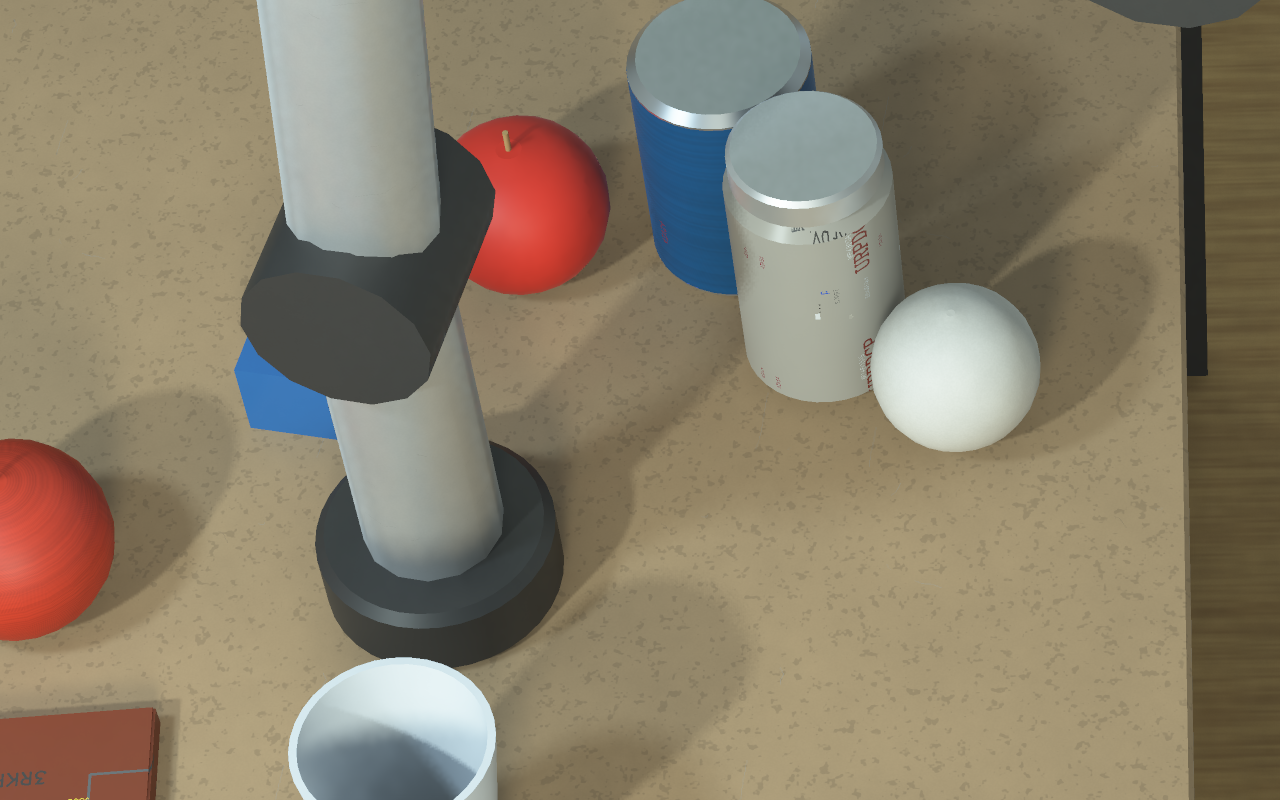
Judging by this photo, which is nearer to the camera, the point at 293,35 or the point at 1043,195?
the point at 293,35

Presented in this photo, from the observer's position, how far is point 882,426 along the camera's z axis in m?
1.778

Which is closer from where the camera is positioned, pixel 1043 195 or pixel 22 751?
pixel 22 751

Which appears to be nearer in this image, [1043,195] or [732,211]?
[732,211]

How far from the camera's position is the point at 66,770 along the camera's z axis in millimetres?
1704

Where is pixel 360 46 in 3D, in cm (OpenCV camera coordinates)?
(-9.3, -11.7, 147.6)

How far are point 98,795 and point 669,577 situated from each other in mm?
237

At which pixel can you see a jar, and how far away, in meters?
(812,242), 1.706 meters

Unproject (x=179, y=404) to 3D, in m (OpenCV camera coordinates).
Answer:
(-0.189, 0.002, 1.826)

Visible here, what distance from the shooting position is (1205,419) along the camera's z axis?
8.833 ft

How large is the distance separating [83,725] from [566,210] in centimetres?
28.6

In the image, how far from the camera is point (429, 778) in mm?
1659

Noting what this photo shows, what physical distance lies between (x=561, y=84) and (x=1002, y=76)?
0.189 m

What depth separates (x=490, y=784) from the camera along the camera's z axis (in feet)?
5.230

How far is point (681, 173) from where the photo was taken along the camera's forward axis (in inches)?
69.76

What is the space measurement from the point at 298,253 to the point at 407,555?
0.585 ft

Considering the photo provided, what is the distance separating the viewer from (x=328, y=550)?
1.725 meters

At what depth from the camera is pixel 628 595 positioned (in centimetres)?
174.0
